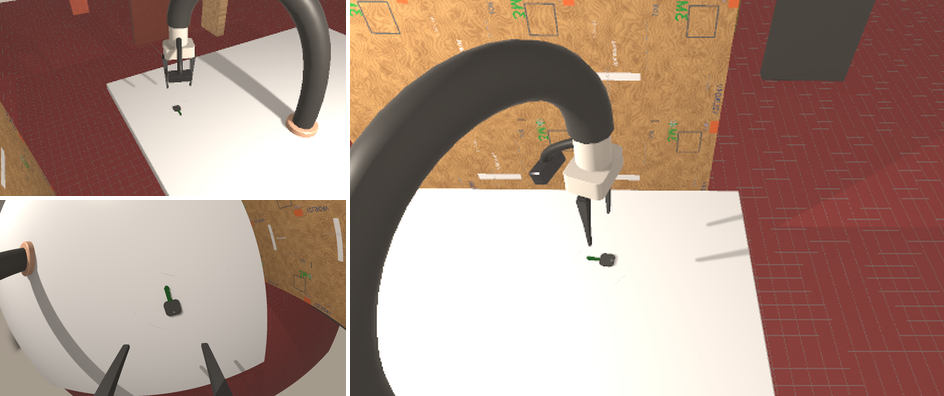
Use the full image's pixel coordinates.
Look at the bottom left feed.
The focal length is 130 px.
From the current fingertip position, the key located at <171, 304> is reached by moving 6 millimeters right, 2 millimeters up and 93 millimeters forward.
